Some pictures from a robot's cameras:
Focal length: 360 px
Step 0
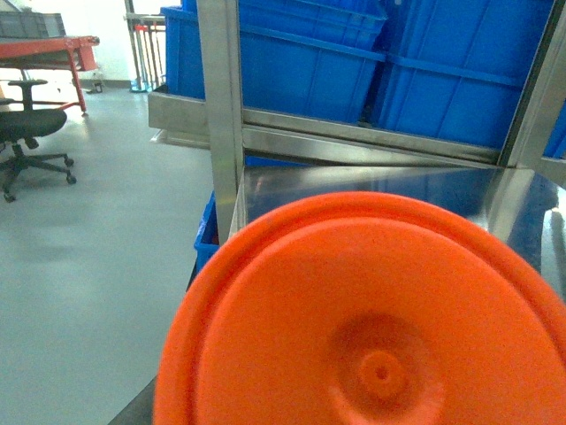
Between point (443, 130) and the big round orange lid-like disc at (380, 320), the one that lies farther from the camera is point (443, 130).
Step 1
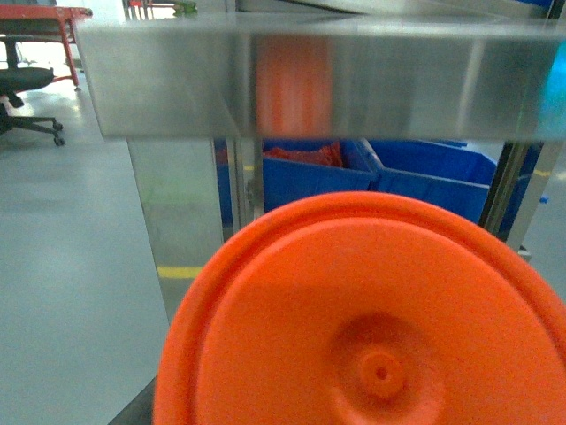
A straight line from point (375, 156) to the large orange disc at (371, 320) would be 91 cm long.
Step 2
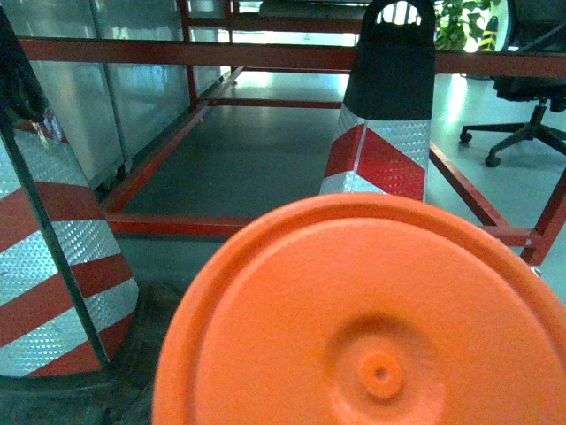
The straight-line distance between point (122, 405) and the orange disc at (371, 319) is 67 cm.
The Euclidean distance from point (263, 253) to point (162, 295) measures 79 cm.
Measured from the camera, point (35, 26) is 90 cm away.
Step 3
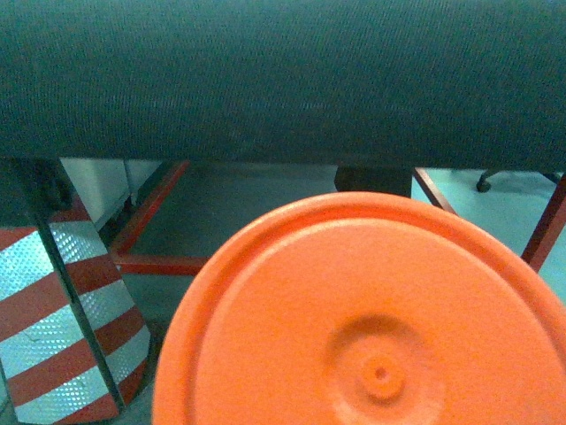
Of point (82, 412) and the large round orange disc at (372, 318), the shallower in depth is the large round orange disc at (372, 318).
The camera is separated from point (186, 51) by 16 cm.
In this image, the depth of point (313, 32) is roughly 15 cm.
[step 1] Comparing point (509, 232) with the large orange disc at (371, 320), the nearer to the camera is the large orange disc at (371, 320).
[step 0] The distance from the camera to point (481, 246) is 8 cm.
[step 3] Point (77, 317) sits 59 cm from the camera.
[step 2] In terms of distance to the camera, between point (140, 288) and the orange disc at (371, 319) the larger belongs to point (140, 288).
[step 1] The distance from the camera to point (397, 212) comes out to 8 cm.
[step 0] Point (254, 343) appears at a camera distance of 8 cm.
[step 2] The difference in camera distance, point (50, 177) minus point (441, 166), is -85 cm.
